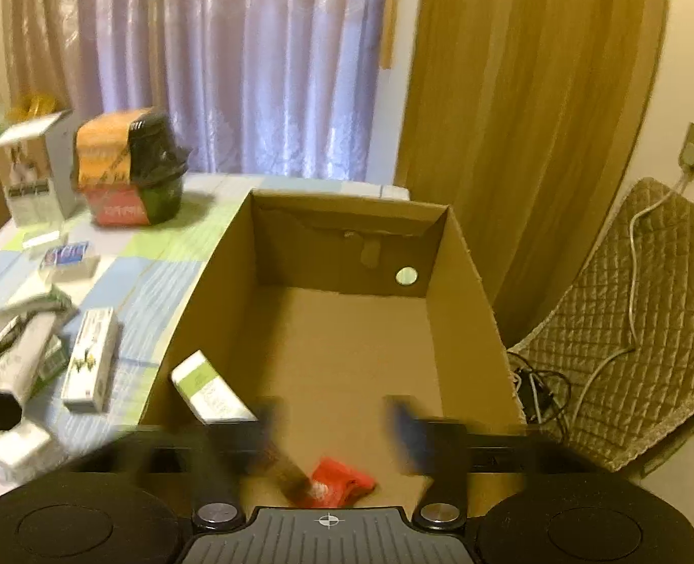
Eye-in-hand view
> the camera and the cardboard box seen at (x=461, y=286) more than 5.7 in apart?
Yes
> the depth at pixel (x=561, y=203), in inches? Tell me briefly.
Approximately 28 in.
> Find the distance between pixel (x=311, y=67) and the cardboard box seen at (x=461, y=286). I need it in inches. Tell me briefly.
Roughly 51 in in a straight line.
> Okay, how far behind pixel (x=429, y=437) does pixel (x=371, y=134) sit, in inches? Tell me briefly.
Pixel (x=371, y=134) is 52 in farther back.
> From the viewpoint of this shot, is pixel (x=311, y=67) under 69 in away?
Yes
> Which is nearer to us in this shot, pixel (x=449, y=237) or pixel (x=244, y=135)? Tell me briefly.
Going with pixel (x=449, y=237).
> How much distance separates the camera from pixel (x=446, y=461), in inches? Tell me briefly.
Somewhere near 3 in.
